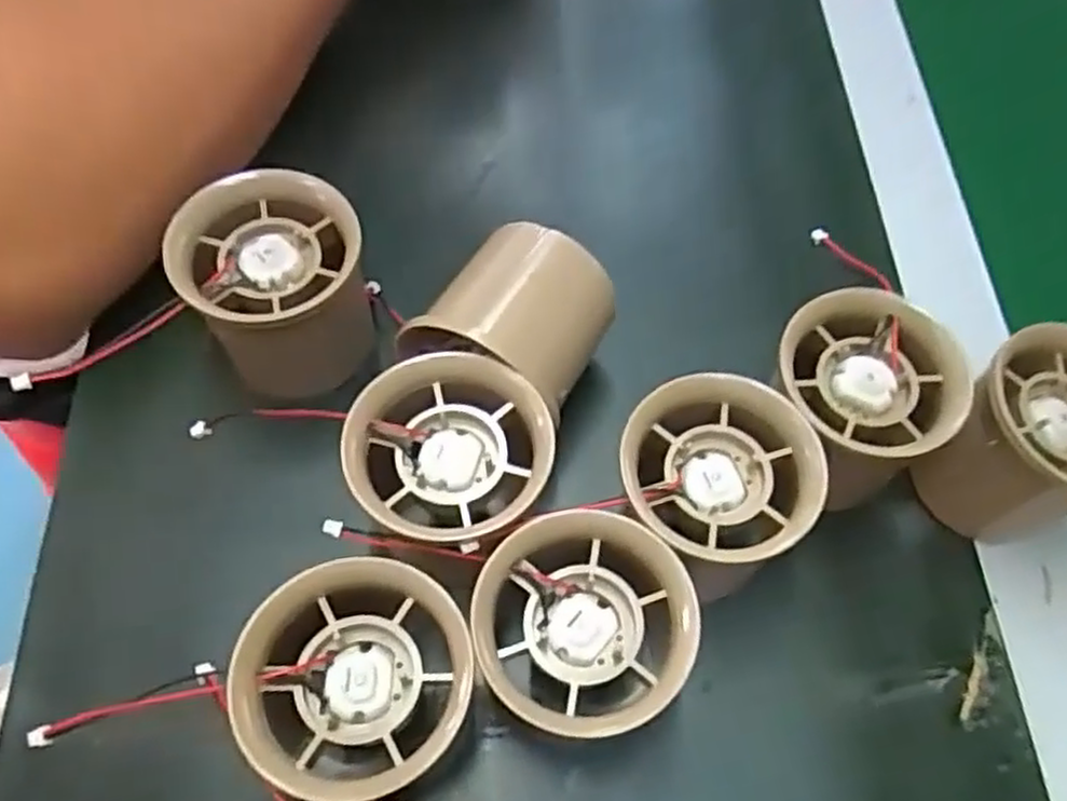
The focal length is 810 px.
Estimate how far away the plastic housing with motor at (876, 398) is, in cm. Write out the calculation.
Opposite edges: (816, 297), (887, 485)
Actual size: about 6.4 cm
Apparent size = sqrt((887 - 816)^2 + (485 - 297)^2) = 201 px
Distance = focal length * actual size / apparent size = 810 * 6.4 / 201 = 25.8 cm
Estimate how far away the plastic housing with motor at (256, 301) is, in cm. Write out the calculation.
Opposite edges: (268, 169), (269, 406)
Actual size: about 7.5 cm
Apparent size = sqrt((269 - 268)^2 + (406 - 169)^2) = 237 px
Distance = focal length * actual size / apparent size = 810 * 7.5 / 237 = 25.6 cm
